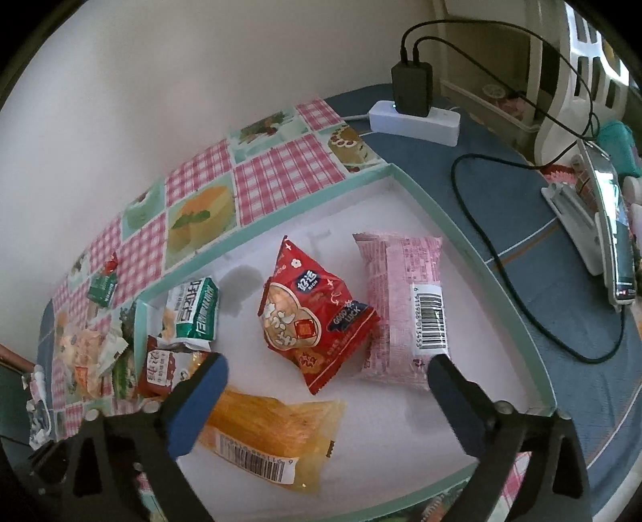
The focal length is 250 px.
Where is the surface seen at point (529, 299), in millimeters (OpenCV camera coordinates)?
(163, 13, 146)

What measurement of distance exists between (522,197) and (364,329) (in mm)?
223

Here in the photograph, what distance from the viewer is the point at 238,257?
224mm

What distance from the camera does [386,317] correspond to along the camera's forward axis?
13.3 cm

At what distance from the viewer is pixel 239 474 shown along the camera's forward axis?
0.141m

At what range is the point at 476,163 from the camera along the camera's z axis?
21.6 centimetres

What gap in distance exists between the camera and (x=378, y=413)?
0.143m

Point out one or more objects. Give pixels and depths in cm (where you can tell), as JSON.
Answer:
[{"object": "pink packet", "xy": [401, 297], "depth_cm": 13.5}, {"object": "stand", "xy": [579, 231]}, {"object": "black charger", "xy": [413, 109], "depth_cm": 22.5}, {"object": "green-white packet", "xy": [197, 309], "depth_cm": 18.2}, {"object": "orange packet", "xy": [273, 426], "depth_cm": 11.8}, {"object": "red snack bag", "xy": [313, 313], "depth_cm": 14.0}]

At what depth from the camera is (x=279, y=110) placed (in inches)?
14.01

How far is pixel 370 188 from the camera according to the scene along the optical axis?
213mm

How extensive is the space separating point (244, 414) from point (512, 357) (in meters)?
0.177

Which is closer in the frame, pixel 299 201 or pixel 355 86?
pixel 299 201

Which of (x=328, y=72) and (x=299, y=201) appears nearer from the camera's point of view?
(x=299, y=201)

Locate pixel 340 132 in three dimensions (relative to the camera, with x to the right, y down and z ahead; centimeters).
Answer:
(2.1, -20.1, 28.7)

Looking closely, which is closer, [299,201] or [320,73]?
[299,201]

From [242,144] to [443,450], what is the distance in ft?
1.409

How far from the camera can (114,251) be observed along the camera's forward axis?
30.2 cm

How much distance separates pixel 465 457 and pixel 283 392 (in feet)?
0.454
